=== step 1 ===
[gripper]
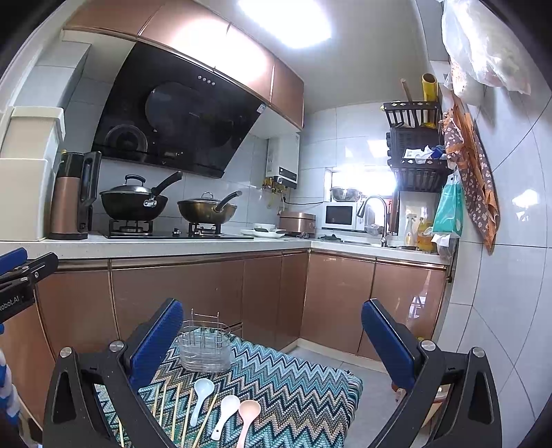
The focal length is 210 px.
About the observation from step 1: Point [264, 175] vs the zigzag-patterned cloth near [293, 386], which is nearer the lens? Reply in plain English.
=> The zigzag-patterned cloth near [293, 386] is closest.
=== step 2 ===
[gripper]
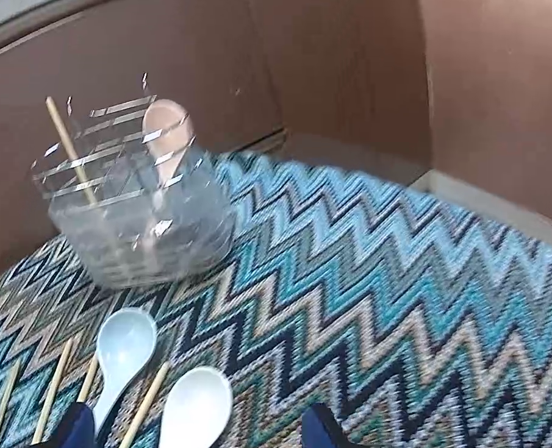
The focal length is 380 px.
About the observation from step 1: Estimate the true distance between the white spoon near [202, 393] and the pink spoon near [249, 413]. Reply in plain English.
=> Roughly 0.13 meters.
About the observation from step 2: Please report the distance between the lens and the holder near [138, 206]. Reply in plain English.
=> The camera is 0.27 meters from the holder near [138, 206].
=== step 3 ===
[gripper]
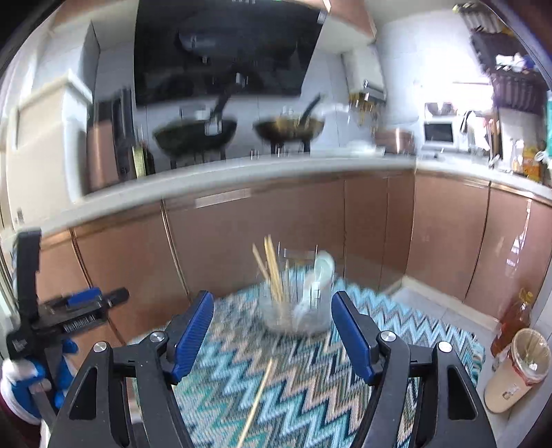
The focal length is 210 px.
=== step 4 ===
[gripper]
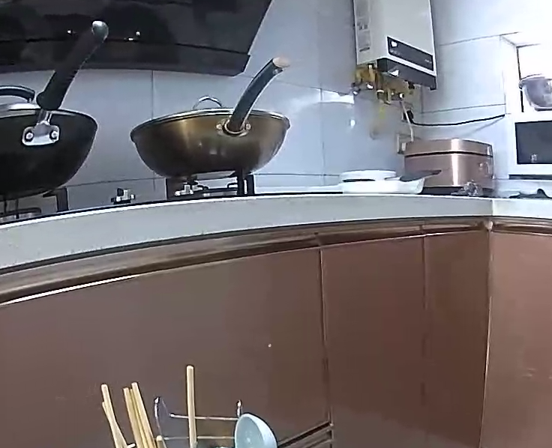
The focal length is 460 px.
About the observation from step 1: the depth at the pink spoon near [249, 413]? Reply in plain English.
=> About 0.35 meters.
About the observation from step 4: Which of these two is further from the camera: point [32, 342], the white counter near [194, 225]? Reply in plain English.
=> That's the white counter near [194, 225].
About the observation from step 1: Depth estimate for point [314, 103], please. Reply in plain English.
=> I'd say 1.84 meters.
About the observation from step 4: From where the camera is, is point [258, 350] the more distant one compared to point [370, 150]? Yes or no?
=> No.
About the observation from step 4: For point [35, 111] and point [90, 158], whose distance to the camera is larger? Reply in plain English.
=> Probably point [90, 158].
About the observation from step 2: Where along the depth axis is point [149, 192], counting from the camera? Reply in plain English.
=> 0.27 meters.
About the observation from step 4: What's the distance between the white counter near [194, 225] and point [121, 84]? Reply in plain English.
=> I'd say 0.71 meters.
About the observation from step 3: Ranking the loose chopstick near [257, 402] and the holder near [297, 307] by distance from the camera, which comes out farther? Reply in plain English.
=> The holder is deeper.
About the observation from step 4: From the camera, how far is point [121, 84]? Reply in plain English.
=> About 1.11 meters.
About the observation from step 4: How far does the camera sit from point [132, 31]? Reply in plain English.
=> 1.02 meters from the camera.
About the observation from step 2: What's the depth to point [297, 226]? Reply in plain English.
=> It's 0.36 meters away.
